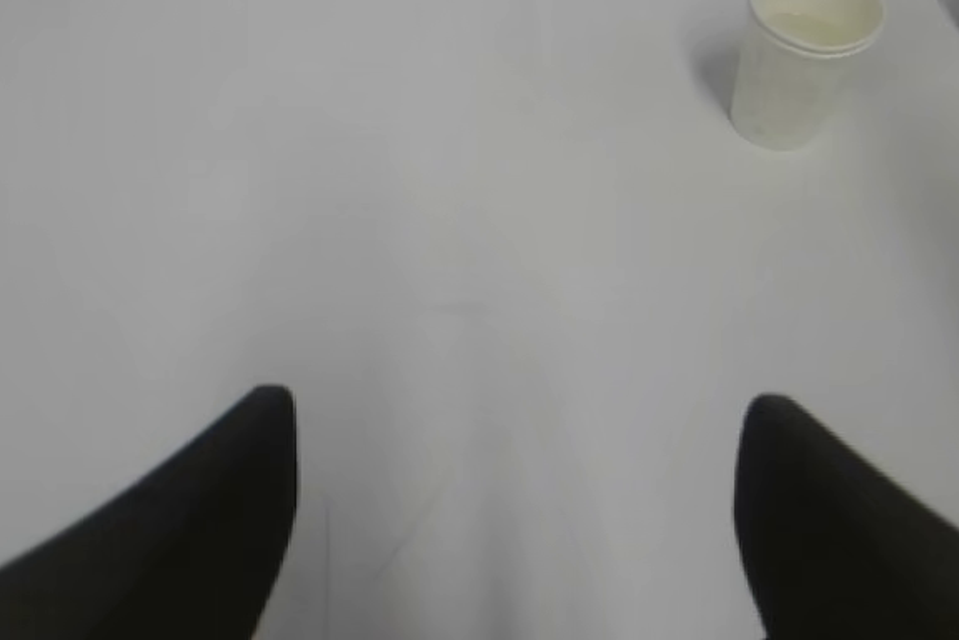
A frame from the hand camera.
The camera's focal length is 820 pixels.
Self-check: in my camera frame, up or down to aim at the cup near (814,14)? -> up
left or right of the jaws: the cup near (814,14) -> right
